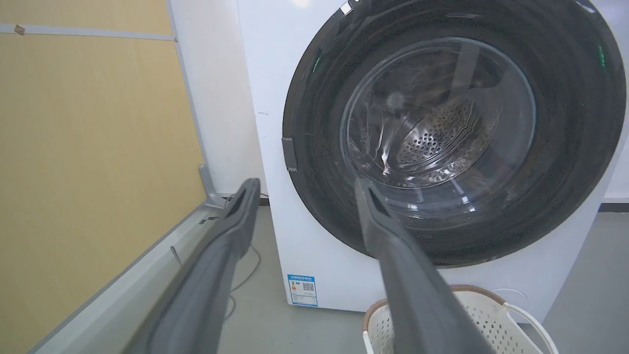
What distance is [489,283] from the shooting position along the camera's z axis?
1.635ft

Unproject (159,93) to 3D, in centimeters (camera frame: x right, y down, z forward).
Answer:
(-56.4, -28.4, 87.5)

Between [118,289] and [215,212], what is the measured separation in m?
0.486

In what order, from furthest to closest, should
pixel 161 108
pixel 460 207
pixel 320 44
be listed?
pixel 161 108 → pixel 460 207 → pixel 320 44

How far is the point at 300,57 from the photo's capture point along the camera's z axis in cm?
39.0

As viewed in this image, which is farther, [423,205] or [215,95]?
[215,95]

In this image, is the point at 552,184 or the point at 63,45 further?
the point at 63,45

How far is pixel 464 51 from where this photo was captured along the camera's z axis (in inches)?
13.49

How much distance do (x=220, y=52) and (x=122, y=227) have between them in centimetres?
72.2

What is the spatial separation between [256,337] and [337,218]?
416 mm

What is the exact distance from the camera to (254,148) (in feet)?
3.560

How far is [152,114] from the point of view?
852 millimetres

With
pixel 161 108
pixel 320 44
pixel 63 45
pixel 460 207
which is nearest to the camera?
pixel 320 44

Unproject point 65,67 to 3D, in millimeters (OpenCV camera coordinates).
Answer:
(-635, -265, 584)

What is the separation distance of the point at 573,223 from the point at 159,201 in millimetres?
1164

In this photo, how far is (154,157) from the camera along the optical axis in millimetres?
874

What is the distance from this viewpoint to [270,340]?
59.9cm

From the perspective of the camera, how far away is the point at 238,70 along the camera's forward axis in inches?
37.85

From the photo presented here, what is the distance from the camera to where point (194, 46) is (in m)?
0.948

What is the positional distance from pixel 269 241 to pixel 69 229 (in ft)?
1.976

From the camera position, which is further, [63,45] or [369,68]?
[63,45]

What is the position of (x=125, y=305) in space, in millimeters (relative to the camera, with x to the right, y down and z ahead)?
(-599, 432, 743)

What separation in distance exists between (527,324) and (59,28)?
4.453 feet
